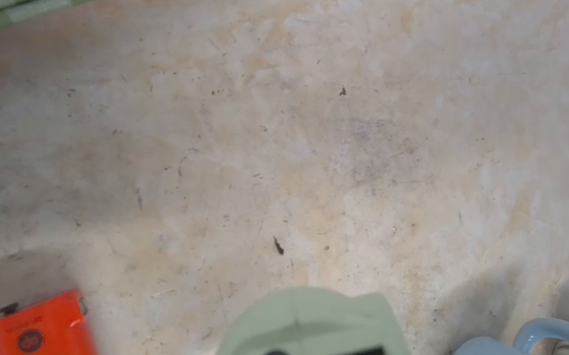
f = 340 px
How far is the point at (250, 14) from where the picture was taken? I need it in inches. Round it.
8 inches

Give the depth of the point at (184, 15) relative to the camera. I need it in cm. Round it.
19 centimeters

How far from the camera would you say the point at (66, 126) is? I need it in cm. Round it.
16 centimeters

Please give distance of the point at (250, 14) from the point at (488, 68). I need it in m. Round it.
0.24 meters

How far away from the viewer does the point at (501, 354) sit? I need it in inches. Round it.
10 inches

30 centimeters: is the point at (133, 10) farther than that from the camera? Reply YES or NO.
NO

